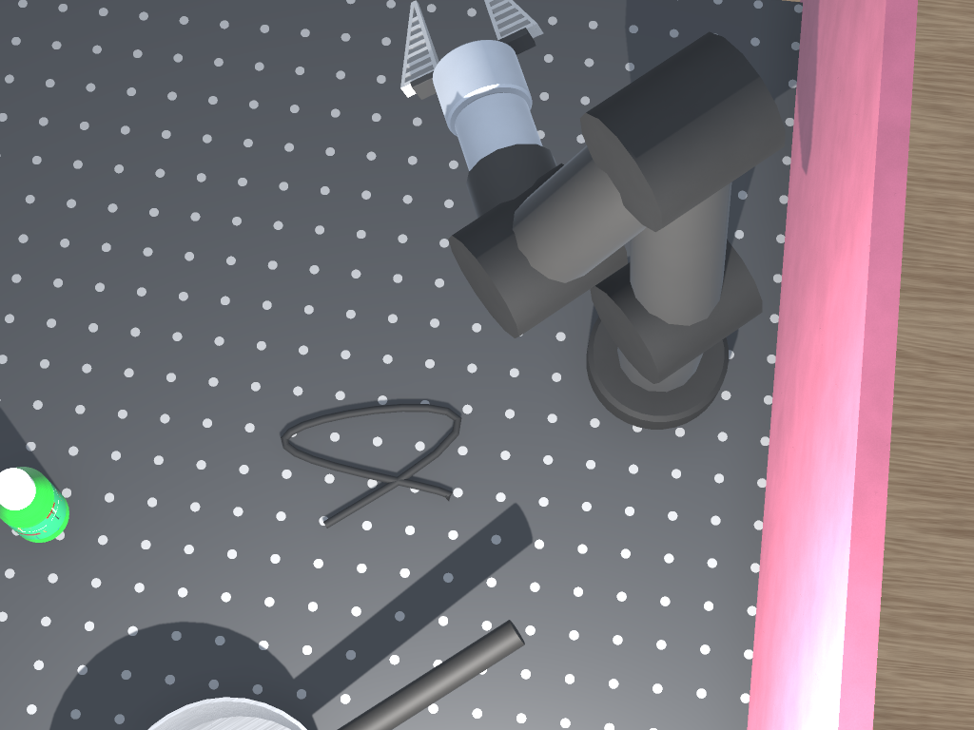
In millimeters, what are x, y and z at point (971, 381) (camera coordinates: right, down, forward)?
(559, 19, 2458)

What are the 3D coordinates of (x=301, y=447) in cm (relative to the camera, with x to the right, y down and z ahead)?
(-15.0, 6.6, 172.0)

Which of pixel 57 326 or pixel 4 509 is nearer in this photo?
pixel 4 509

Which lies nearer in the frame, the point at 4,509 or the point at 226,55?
the point at 4,509

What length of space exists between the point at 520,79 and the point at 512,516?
0.366 meters

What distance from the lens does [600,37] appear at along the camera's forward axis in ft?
5.948

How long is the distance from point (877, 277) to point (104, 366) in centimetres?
70.3

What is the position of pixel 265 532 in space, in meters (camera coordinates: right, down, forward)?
(-0.177, 0.134, 1.703)

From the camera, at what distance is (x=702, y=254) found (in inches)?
55.71

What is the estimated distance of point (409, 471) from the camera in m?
1.709

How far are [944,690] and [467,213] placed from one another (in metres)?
0.932

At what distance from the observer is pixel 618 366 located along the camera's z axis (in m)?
1.704

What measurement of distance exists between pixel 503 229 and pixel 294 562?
0.382 m

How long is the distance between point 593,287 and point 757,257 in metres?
0.257

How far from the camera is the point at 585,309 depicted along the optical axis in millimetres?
1752

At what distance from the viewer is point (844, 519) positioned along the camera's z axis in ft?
4.244

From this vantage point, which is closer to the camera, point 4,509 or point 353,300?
point 4,509

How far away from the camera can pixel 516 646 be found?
156.2cm

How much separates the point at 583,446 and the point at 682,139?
497 millimetres

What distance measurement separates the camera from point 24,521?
1622 mm

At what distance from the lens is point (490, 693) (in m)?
1.672
